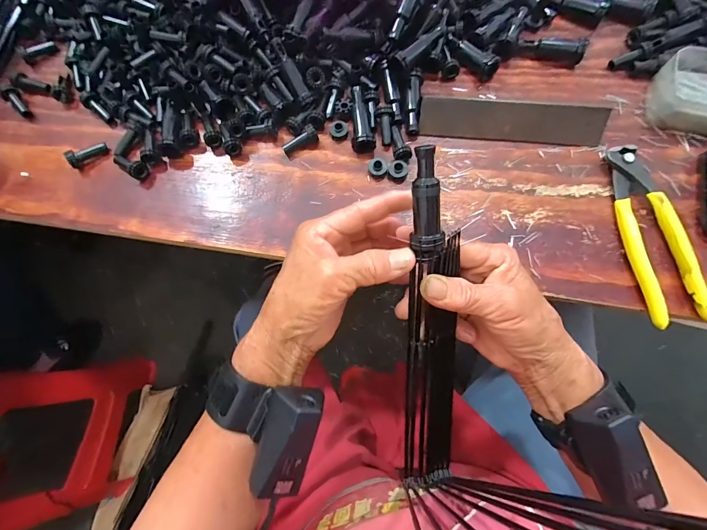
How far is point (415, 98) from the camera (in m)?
0.348
